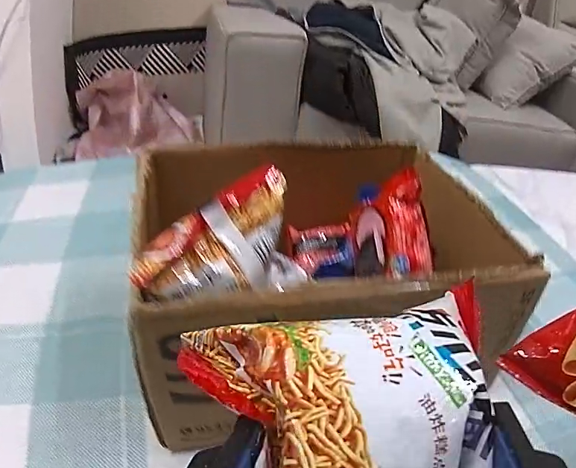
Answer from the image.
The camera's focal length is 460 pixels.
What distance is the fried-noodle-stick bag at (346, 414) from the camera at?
About 10 cm

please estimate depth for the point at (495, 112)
About 146 cm

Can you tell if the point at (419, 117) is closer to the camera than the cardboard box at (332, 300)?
No

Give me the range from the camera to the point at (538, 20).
About 187 cm

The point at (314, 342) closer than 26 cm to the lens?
Yes

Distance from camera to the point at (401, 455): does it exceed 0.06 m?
Yes

